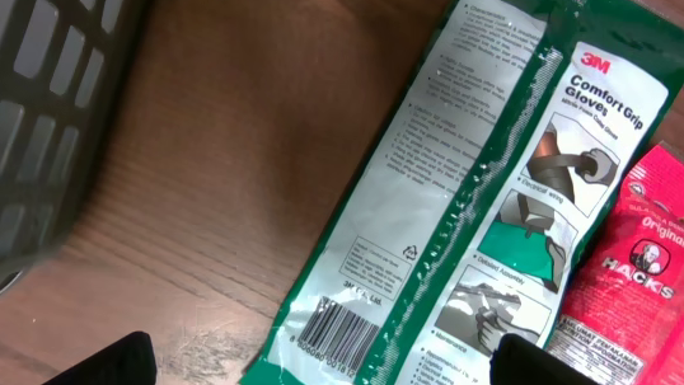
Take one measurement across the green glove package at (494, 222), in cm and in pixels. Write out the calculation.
Real size ≈ 12.6 cm
Edge pixels: (370, 154), (572, 266)
Apparent size = √((572 − 370)² + (266 − 154)²) = 231 px
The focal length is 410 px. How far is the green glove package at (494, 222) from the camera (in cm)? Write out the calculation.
Distance from the camera = focal length × real size / apparent size = 410 × 12.6 / 231 = 22.4 cm
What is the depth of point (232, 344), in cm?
23.3
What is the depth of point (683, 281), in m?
0.210
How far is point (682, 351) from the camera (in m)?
0.210
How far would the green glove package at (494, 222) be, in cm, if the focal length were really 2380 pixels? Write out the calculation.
Distance from the camera = focal length × real size / apparent size = 2380 × 12.6 / 231 = 129.8 cm
